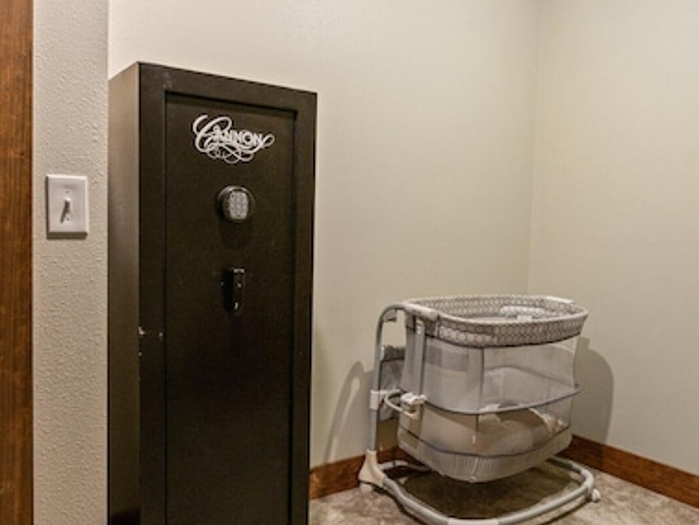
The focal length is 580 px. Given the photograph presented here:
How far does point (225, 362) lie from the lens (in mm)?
1595

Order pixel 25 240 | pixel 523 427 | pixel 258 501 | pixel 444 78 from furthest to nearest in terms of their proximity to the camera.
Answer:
pixel 444 78 > pixel 523 427 > pixel 258 501 > pixel 25 240

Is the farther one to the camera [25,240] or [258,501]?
[258,501]

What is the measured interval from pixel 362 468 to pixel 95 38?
187cm

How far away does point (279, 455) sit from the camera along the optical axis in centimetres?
172

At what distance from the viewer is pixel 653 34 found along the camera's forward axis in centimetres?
234

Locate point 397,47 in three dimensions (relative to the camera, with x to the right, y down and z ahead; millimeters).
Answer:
(203, -898, 2373)

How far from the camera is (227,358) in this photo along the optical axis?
1598 millimetres

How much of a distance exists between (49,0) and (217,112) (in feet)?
1.47

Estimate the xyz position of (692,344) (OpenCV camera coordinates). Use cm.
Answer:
(138, 33, 229)

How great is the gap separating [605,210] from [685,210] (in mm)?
348

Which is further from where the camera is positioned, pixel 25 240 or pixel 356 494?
pixel 356 494

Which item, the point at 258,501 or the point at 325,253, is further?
the point at 325,253

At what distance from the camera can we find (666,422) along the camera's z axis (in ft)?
7.85

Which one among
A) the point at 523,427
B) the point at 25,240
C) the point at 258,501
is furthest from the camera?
the point at 523,427

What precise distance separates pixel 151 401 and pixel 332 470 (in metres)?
1.10

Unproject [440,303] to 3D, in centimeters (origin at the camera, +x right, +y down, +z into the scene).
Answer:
(37, 16, 231)

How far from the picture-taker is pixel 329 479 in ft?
7.77

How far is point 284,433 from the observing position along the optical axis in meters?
1.73

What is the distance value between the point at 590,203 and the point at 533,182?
13.0 inches

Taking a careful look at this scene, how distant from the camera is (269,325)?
1.67 meters

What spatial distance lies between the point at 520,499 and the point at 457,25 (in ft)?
6.61

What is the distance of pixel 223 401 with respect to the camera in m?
1.60
